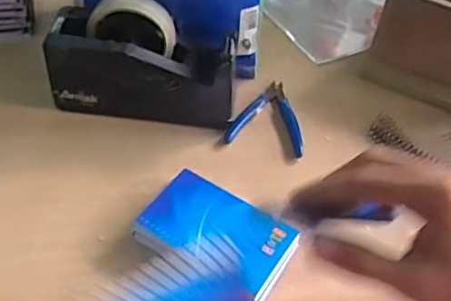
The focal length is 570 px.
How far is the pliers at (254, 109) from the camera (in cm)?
67.1
